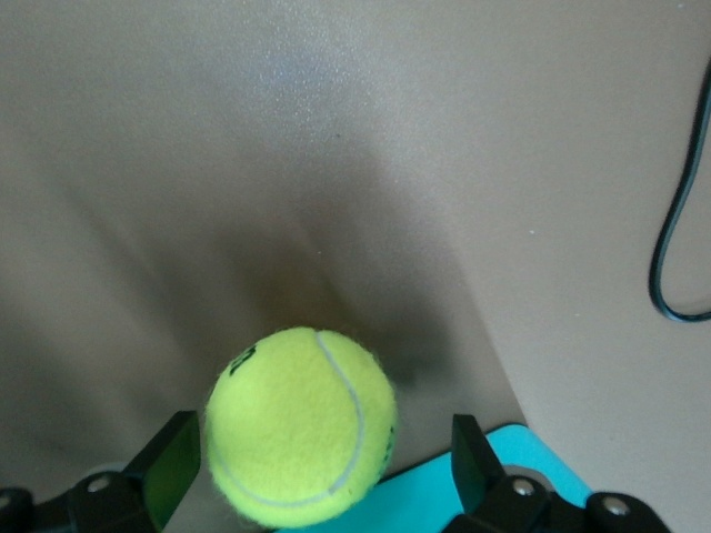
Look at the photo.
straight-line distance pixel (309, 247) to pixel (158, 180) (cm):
6.2
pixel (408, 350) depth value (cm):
19.0
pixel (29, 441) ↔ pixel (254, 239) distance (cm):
13.0
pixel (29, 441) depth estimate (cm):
18.0
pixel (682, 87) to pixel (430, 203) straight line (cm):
11.4
